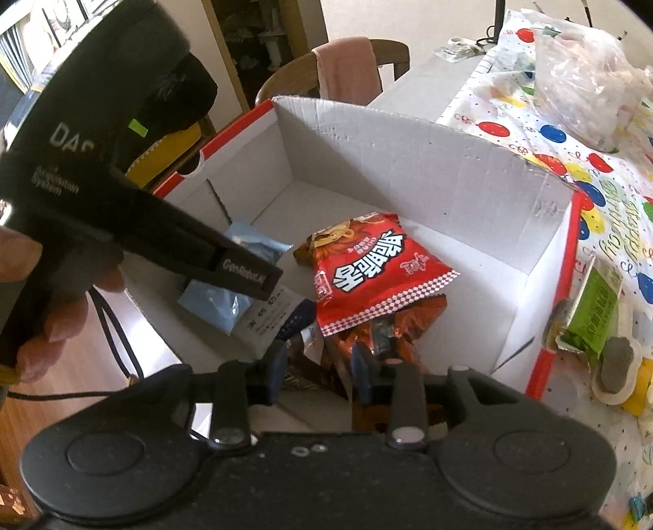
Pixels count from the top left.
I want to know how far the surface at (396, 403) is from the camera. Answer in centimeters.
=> Maybe 7.1 cm.
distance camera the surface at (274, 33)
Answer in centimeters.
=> It's 215.3 cm away.
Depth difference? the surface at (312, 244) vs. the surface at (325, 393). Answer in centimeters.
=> 3.2 cm behind.
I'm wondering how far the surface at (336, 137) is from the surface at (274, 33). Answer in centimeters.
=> 291.7 cm or so.
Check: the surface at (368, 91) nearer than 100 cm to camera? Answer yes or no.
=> Yes
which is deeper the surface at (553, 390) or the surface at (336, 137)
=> The surface at (336, 137) is the more distant one.
